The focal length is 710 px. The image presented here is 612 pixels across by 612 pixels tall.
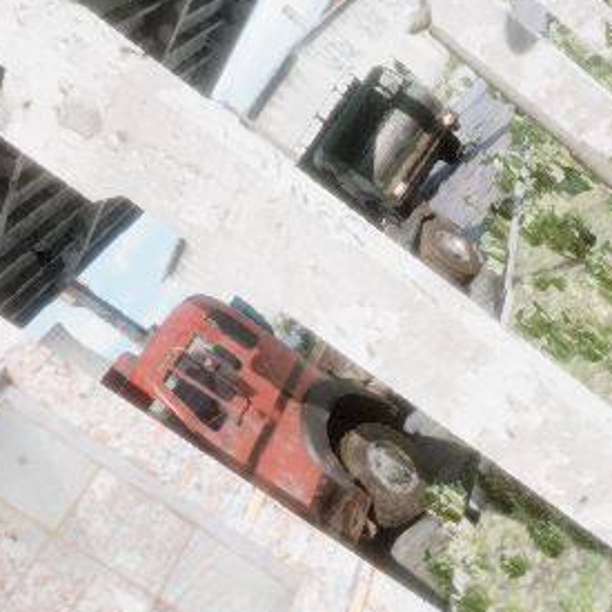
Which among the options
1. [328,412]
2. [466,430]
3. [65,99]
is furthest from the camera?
[328,412]

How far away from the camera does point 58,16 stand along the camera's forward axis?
3854mm

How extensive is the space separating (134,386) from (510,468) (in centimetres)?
408

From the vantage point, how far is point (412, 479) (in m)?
8.32

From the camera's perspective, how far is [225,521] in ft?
13.8

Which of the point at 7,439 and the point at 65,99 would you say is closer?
the point at 65,99

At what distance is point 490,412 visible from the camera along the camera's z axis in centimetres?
424

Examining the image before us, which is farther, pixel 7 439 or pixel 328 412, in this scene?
pixel 328 412

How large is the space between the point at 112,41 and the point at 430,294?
2108 millimetres

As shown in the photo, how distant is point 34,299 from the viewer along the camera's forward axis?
68.1 feet

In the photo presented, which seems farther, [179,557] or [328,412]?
[328,412]

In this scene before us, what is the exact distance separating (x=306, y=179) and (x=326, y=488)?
404cm

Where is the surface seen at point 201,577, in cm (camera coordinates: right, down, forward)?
(-72, 186, 456)

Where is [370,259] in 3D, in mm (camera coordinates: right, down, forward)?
(330, -201, 3981)

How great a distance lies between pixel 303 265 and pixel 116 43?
1473 millimetres

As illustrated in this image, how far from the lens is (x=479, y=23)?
1002cm

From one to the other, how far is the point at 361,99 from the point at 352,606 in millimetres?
19659

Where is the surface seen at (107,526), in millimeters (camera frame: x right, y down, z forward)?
(-1347, 1499, 4546)

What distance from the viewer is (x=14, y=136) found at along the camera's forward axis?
419 cm

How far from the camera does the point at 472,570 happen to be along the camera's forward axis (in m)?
6.23

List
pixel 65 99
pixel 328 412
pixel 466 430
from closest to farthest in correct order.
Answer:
pixel 65 99, pixel 466 430, pixel 328 412

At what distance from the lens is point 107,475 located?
4.27 metres

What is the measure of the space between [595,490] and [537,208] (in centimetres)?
827
